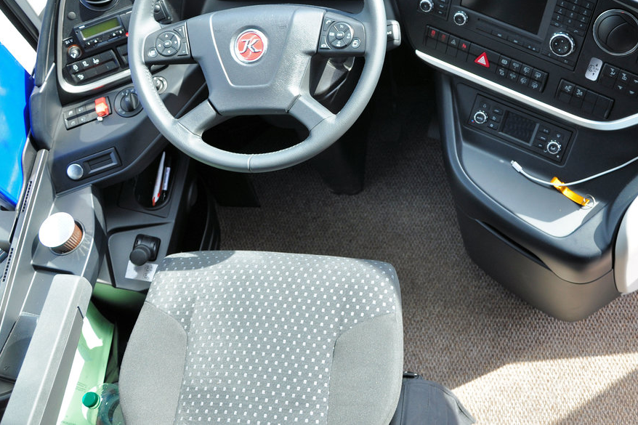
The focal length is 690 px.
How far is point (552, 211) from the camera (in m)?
1.358
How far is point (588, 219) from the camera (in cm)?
133.6
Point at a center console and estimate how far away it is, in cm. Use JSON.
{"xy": [543, 111], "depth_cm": 138.8}
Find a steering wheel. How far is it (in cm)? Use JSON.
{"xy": [256, 49], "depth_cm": 123.4}
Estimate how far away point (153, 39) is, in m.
1.249
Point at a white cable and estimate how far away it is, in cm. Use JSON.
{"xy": [595, 176], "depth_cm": 136.4}
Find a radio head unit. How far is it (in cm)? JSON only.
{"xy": [506, 3], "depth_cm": 131.6}
